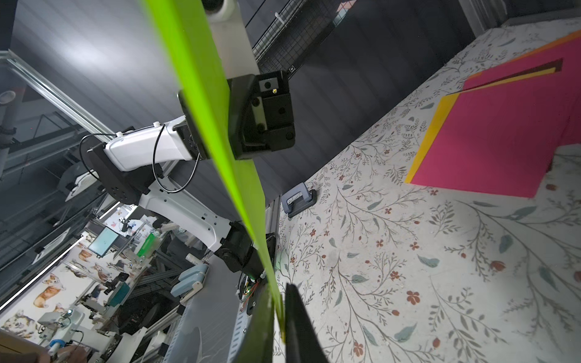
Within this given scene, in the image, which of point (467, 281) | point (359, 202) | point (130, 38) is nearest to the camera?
point (467, 281)

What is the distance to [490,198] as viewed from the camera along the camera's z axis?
0.914 feet

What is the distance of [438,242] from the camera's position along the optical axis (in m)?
0.290

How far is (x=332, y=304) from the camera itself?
344 millimetres

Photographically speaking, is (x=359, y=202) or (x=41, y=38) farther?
(x=41, y=38)

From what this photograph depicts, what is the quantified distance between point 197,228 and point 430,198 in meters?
0.447

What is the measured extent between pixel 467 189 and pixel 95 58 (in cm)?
95.3

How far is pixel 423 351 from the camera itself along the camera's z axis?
231mm

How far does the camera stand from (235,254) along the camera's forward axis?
0.476 m

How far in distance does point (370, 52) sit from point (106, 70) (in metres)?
0.789

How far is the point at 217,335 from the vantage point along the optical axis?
51.7 centimetres

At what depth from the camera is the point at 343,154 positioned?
2.092ft

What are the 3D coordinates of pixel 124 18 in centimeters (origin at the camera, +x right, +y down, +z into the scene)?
(-45.9, -42.0, 54.2)

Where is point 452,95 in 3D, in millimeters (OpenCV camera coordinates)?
(332, -166, 439)

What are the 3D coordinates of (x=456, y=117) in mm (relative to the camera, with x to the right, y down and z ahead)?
(308, -110, 396)

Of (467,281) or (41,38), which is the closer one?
(467,281)

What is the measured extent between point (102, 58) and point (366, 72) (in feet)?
2.585

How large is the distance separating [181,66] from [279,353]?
43.0 centimetres

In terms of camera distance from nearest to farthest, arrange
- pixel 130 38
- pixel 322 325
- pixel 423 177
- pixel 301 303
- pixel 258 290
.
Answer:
pixel 301 303
pixel 322 325
pixel 423 177
pixel 258 290
pixel 130 38

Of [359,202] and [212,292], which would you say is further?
[212,292]

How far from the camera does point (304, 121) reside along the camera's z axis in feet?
2.234

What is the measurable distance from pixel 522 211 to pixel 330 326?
27.8 cm

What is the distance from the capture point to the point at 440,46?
22.58 inches
